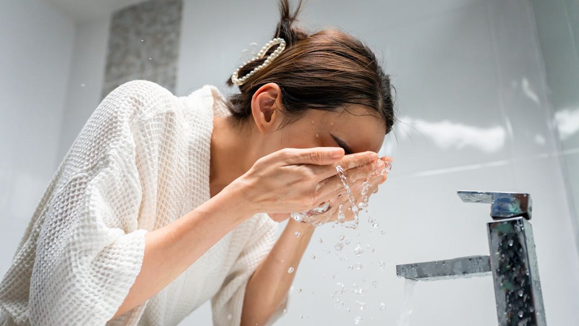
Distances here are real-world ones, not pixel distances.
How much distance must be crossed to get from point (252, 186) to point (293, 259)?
0.37m

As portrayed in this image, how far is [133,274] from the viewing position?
2.07 feet

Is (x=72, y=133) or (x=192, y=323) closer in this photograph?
(x=192, y=323)

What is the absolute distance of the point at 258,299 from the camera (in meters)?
1.02

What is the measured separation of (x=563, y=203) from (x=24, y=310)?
986 millimetres

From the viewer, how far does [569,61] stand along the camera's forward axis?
39.2 inches

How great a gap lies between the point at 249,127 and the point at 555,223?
0.65 metres

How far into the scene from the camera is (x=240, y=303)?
1.04m

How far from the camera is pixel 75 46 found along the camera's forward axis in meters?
1.59

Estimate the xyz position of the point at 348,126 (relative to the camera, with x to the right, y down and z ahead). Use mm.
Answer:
(91, -57, 773)

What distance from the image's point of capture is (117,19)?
1.62 m

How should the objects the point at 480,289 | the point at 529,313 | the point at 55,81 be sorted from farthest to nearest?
the point at 55,81
the point at 480,289
the point at 529,313

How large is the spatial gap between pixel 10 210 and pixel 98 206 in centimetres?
81

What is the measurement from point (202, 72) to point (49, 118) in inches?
18.2

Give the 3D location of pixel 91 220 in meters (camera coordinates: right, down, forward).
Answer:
(-0.25, 0.07, 0.63)

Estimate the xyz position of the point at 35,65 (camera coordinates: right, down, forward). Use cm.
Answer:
(-70, -27, 139)

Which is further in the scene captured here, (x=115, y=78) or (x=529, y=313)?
(x=115, y=78)

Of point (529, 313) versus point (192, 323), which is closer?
point (529, 313)

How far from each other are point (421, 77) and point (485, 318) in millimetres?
556

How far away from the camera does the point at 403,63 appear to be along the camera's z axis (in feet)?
4.04

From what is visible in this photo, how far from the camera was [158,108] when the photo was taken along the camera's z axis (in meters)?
0.80

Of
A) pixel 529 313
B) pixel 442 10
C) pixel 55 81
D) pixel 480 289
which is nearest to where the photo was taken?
pixel 529 313

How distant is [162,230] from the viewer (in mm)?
672
